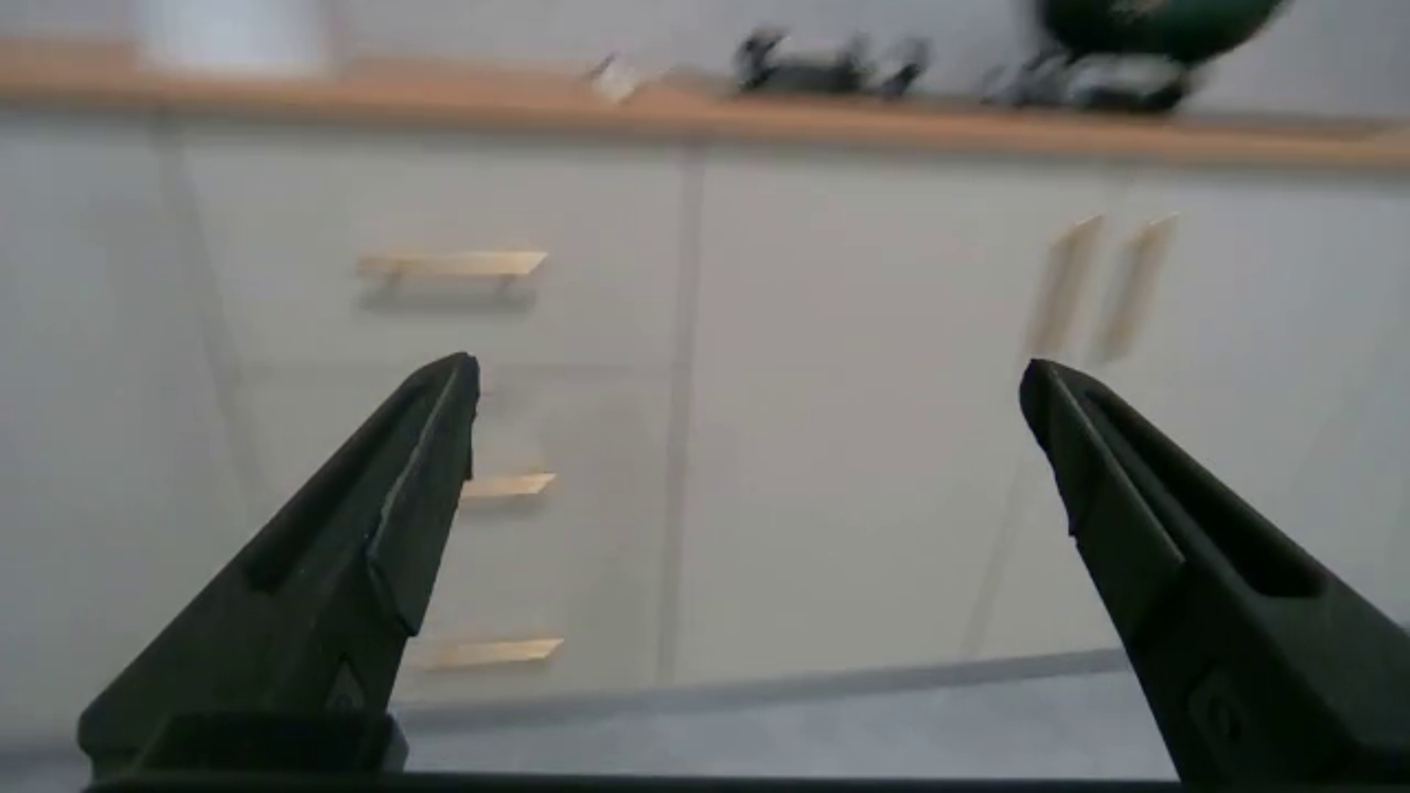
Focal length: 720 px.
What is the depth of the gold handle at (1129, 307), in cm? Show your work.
Physical size ~ 16.9 cm
Endpoints: (1112, 361), (1158, 220)
Size in pixels = sqrt((1158 - 1112)**2 + (361 - 220)**2) = 148 px
Depth = focal length * physical size / size in pixels = 720 * 16.9 / 148 = 82.2 cm
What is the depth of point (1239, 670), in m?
0.076
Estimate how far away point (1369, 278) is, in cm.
87.2
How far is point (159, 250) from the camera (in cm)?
60.3
